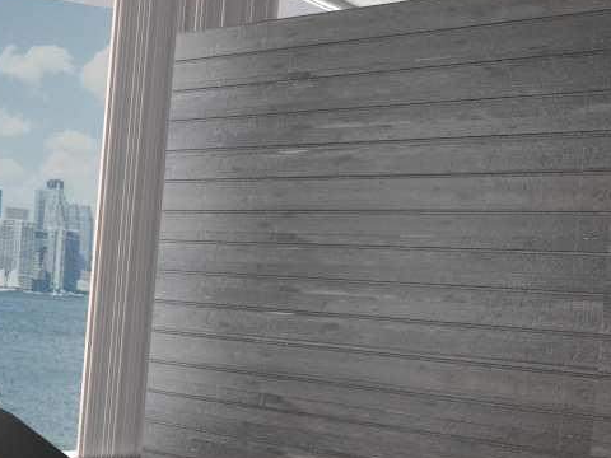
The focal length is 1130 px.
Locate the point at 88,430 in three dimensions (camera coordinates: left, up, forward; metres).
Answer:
(0.99, -0.92, 5.05)

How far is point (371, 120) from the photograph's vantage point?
163 inches

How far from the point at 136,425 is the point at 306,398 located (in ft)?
4.60

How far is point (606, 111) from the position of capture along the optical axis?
11.7ft

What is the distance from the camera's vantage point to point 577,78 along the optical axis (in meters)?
3.64

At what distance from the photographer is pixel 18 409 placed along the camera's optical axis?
32819 mm

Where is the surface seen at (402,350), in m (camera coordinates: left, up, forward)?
(-0.34, -0.42, 3.93)

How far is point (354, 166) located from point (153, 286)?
1.60 metres

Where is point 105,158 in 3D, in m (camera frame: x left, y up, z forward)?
(0.91, 0.32, 5.12)

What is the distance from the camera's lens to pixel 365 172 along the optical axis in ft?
13.5

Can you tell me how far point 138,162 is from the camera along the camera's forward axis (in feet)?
17.4

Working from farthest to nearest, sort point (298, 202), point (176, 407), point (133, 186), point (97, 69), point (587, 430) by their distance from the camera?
point (97, 69)
point (133, 186)
point (176, 407)
point (298, 202)
point (587, 430)

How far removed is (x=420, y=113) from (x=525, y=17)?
0.48 meters

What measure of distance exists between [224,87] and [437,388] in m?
1.57

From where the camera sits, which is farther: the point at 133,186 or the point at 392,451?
the point at 133,186

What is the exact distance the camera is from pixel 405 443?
12.7 feet

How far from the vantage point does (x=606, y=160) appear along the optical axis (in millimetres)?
3545

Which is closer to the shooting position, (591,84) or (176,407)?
(591,84)

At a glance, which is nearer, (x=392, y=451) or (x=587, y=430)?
(x=587, y=430)

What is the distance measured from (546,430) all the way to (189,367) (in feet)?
5.23

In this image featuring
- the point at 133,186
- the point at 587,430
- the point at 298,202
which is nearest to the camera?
the point at 587,430

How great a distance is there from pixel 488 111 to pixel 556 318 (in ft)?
2.43

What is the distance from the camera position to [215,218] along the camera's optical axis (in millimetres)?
4559
